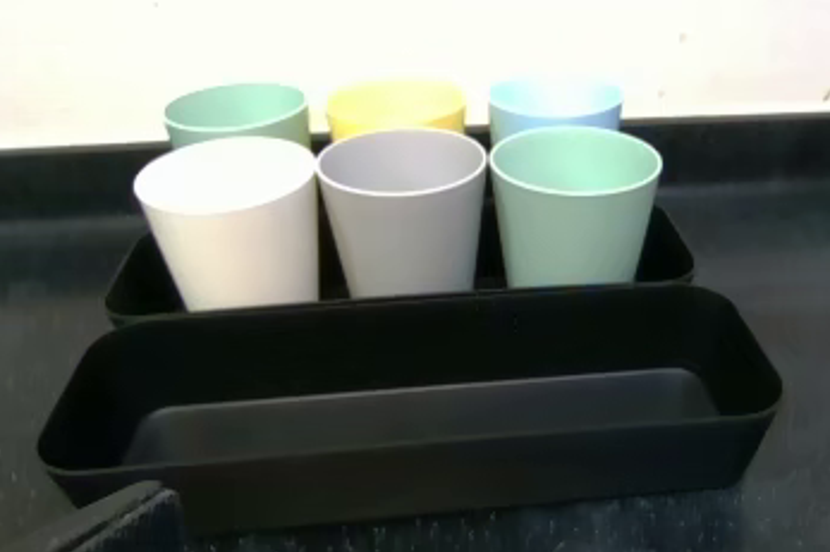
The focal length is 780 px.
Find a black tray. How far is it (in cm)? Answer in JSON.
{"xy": [367, 409], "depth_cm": 32.8}
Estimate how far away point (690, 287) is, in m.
0.328
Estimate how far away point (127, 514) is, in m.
0.088
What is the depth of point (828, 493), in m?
0.294
